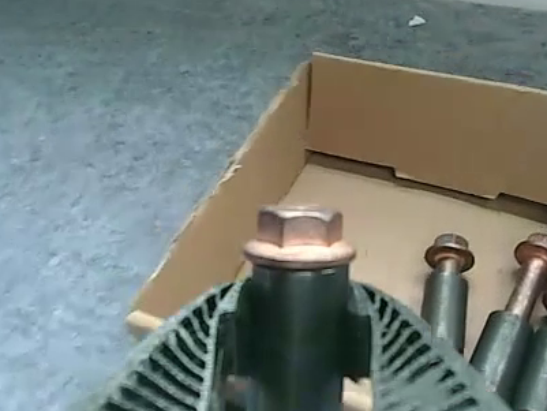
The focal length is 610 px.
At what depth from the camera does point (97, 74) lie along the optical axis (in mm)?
406

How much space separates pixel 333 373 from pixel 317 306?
0.01 metres

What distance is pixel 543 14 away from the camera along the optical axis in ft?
1.23

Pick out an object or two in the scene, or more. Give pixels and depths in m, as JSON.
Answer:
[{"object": "cardboard box", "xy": [472, 138], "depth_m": 0.269}]

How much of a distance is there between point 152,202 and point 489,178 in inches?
6.59

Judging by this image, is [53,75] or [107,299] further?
[53,75]

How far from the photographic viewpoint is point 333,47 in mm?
386

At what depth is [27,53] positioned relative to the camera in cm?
43.7

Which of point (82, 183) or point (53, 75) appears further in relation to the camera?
point (53, 75)

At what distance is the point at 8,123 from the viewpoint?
387 mm

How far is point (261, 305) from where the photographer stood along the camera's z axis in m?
0.11

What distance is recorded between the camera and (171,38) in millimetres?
421

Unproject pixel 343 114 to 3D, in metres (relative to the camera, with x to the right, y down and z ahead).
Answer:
(0.034, -0.045, 0.297)

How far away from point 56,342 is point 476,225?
0.19 meters

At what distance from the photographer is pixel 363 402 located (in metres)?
0.18

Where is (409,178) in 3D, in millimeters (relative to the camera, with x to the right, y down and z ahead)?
(66, -13, 293)

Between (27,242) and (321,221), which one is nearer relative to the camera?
(321,221)

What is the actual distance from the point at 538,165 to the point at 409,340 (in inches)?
7.32
